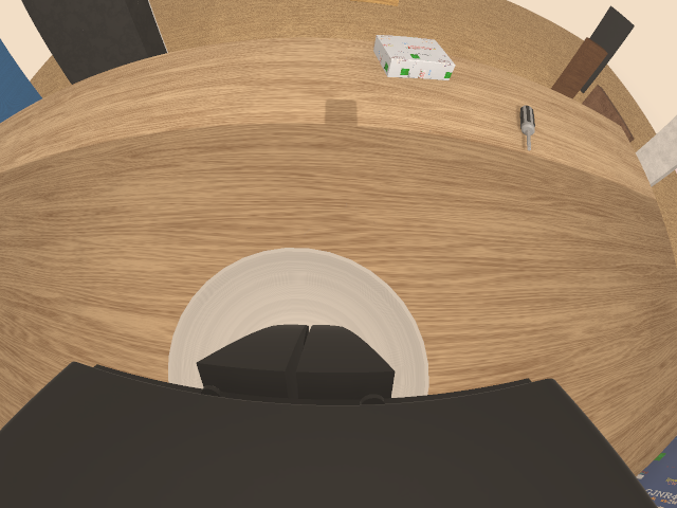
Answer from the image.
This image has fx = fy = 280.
Seen from the camera, the box seen at (413, 57) lies at a depth of 33 cm.
From where the picture was taken, pixel (149, 62) is about 36 cm away.
In camera coordinates, the screwdriver seen at (527, 123) has a depth of 32 cm.
